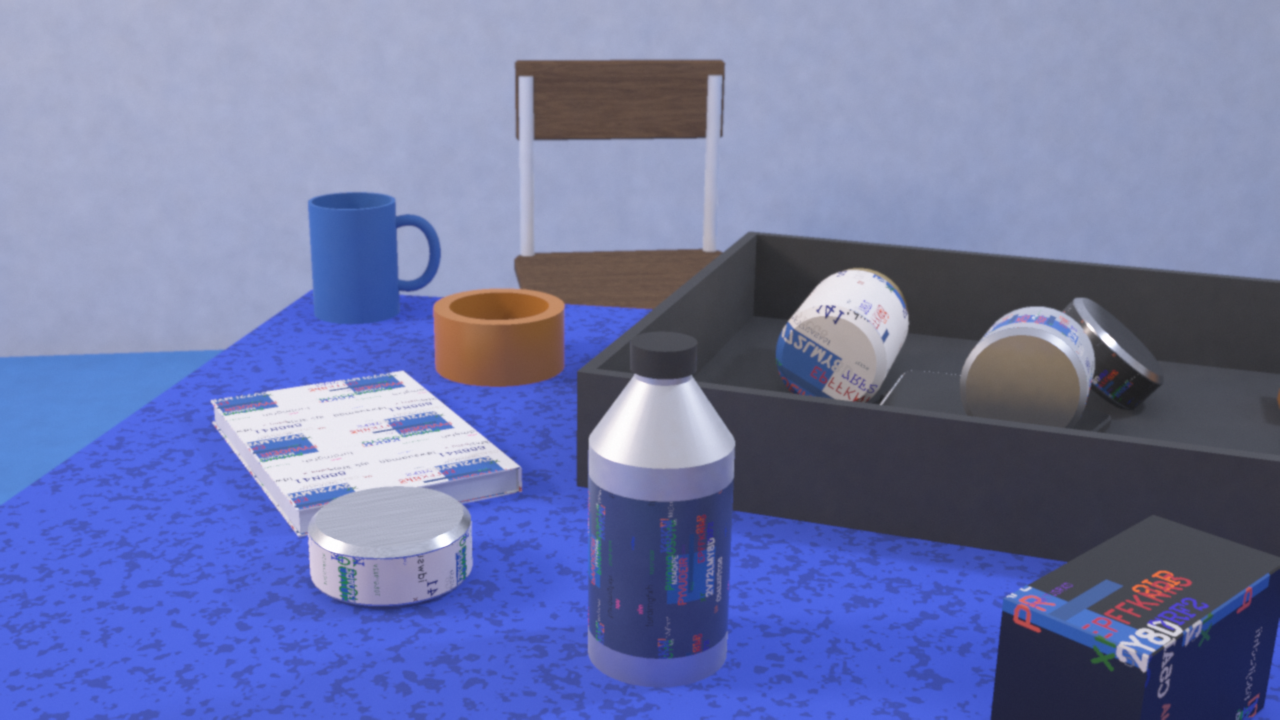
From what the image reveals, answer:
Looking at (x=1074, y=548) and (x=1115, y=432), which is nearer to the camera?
(x=1074, y=548)

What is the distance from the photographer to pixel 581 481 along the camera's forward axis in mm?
875

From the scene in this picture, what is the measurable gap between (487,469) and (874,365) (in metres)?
0.285

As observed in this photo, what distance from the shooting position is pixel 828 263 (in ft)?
3.902

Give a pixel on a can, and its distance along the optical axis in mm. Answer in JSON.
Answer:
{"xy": [390, 547], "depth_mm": 714}

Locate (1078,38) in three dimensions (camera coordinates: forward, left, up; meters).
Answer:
(3.867, -1.193, 0.875)

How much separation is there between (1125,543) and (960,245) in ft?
11.341

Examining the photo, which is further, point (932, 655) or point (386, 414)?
point (386, 414)

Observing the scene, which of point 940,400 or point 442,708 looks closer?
point 442,708

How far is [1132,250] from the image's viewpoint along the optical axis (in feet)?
13.424

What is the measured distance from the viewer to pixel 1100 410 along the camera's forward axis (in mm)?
1013

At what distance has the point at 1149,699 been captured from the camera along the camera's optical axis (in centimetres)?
55.4

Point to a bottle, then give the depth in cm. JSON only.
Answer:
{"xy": [660, 523], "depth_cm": 63.2}

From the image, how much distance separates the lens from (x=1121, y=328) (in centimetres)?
102.9

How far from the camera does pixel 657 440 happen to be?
62.7cm

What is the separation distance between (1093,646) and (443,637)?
30.9cm

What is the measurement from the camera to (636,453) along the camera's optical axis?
627 mm

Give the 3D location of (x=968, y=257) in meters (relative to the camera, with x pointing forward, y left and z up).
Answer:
(1.149, -0.266, 0.083)

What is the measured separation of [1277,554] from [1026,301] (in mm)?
423
